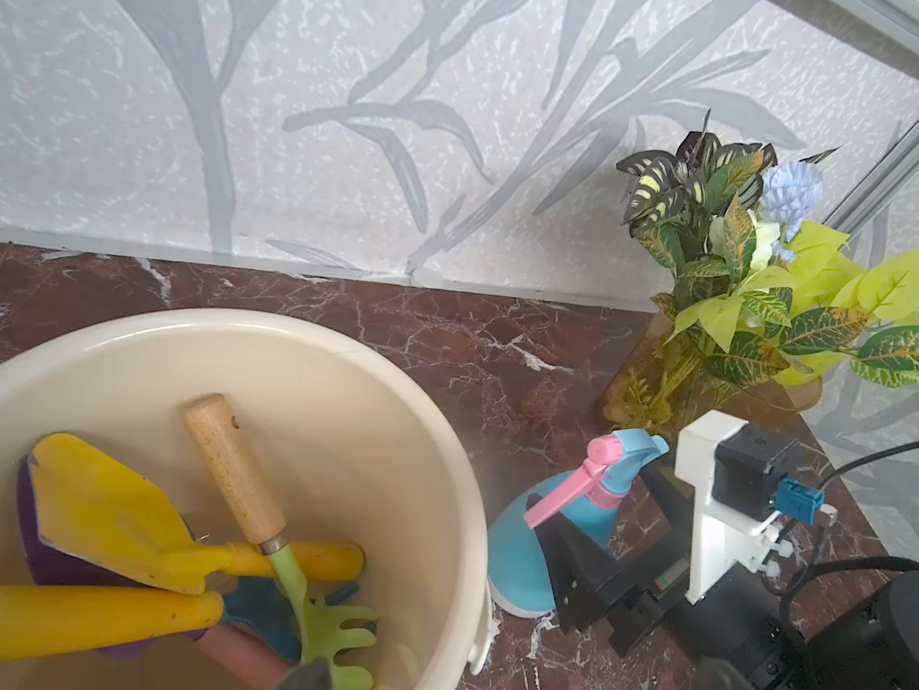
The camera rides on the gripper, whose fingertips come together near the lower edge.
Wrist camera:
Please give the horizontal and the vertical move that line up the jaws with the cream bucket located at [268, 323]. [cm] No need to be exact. 12 centimeters to the left, 1 centimeter up
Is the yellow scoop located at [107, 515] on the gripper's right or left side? left
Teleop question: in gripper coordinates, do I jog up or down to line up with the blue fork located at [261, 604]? down
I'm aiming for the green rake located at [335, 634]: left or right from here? left
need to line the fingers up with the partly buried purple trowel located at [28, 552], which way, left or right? left
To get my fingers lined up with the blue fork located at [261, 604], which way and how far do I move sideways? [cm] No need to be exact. 15 centimeters to the left
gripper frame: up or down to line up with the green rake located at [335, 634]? down
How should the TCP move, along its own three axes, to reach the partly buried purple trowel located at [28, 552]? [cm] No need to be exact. 19 centimeters to the left, then 5 centimeters down, then 9 centimeters forward
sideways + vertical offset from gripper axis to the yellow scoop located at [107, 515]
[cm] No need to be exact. 18 centimeters to the left, then 5 centimeters down
